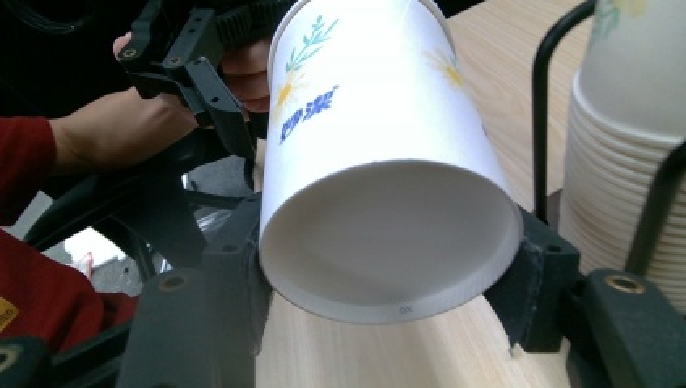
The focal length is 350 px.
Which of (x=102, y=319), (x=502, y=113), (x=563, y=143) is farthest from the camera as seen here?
(x=102, y=319)

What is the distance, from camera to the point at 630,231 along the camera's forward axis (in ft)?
0.432

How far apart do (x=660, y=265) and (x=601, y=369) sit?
0.109 metres

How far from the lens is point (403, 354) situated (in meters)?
0.198

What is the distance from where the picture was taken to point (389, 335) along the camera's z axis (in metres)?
0.208

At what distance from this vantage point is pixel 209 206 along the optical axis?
1.419 m

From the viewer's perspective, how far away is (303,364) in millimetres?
215

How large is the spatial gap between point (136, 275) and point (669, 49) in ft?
5.647

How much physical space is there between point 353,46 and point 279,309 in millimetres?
217

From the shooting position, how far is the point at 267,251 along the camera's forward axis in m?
0.062

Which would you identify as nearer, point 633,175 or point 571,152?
point 633,175

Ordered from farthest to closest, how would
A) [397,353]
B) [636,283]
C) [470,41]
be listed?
[470,41]
[397,353]
[636,283]

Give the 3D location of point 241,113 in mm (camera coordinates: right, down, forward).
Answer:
(-34, -27, 118)

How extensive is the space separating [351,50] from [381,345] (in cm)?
18.2

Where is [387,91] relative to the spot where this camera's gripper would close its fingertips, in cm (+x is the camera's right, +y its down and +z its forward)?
(-0.1, -2.4, -5.2)

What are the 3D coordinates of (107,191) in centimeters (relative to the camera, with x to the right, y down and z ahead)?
(-28.0, -0.2, 41.6)

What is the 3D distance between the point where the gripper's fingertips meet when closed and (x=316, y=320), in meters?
0.146

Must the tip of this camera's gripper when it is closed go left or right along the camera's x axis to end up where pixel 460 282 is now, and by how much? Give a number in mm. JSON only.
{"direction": "right", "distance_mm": 17}

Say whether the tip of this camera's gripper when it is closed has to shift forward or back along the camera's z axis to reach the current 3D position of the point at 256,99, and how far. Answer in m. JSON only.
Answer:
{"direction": "forward", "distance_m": 0.109}

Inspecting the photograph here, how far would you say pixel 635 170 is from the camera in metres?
0.115

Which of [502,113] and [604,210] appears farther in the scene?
[502,113]

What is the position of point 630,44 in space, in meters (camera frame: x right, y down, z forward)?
(0.082, -0.042, 0.099)

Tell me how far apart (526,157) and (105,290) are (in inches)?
68.38

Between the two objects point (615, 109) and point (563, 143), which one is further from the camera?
point (563, 143)

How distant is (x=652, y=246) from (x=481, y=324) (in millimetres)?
101

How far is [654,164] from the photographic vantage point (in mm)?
109

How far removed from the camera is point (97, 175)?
43.8 cm
